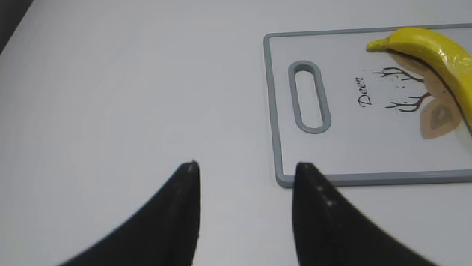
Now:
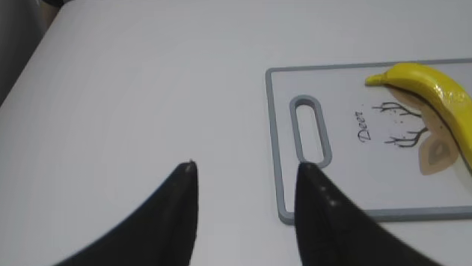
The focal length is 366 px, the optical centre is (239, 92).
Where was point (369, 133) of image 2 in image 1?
[369, 98]
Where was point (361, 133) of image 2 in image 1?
[362, 98]
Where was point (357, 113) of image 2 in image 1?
[357, 79]
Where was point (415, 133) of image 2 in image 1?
[417, 98]
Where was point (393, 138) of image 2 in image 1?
[394, 104]
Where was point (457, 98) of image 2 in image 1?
[462, 62]
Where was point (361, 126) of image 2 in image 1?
[362, 91]
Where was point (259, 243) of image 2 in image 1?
[256, 207]
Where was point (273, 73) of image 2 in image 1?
[271, 39]
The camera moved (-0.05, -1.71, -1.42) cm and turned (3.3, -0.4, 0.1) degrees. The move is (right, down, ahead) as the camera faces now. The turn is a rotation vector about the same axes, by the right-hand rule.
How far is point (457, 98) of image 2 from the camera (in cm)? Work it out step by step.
Match in image 1: (462, 62)
Lens distortion: small
Without the rotation = (462, 62) rotated by (-3.3, 0.4, -0.1) degrees = (465, 83)
Parallax in y = 83 - 98 = -15 px
Pixels from centre = 83 - 92 = -9 px
Depth = (focal length * move down - pixels from centre * move ahead) / parallax = (366 * (-1.71) - (-9) * (-1.42)) / (-15) = (-625.86 - 12.78) / (-15) = -638.64 / (-15) = 42.6 cm
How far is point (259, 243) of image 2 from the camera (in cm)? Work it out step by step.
Match in image 1: (256, 207)
Lens distortion: small
Without the rotation = (256, 207) rotated by (-3.3, 0.4, -0.1) degrees = (259, 231)
Parallax in y = 231 - 243 = -12 px
Pixels from centre = 231 - 92 = 139 px
Depth = (focal length * move down - pixels from centre * move ahead) / parallax = (366 * (-1.71) - 139 * (-1.42)) / (-12) = (-625.86 - (-197.38)) / (-12) = -428.48 / (-12) = 35.7 cm
